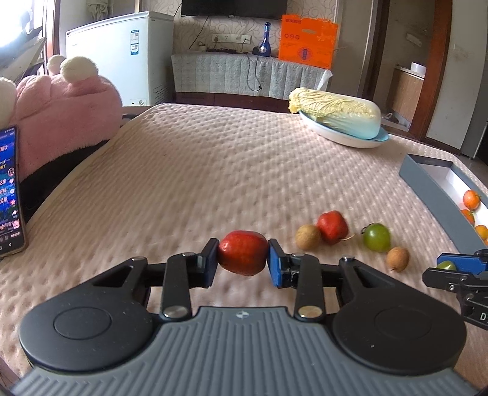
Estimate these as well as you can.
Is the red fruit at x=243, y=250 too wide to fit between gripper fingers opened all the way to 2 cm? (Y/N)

Y.

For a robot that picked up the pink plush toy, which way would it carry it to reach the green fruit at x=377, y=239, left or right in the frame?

Right.

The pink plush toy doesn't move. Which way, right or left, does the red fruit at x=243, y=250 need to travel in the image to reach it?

Left.

